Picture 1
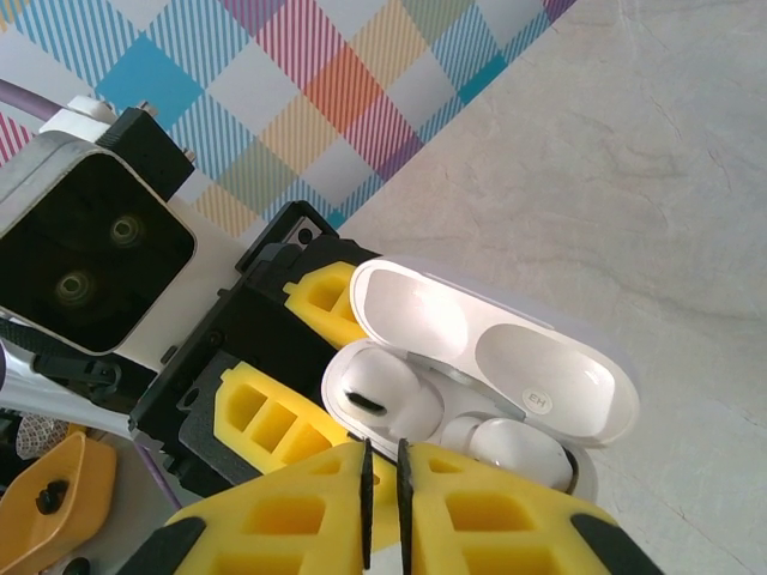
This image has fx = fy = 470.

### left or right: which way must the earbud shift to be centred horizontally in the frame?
left

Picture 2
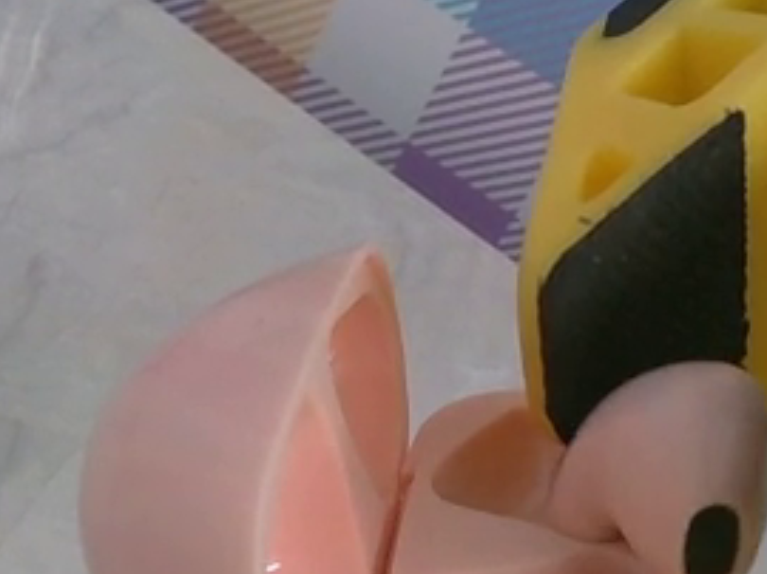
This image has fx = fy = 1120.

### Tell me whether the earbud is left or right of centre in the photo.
right

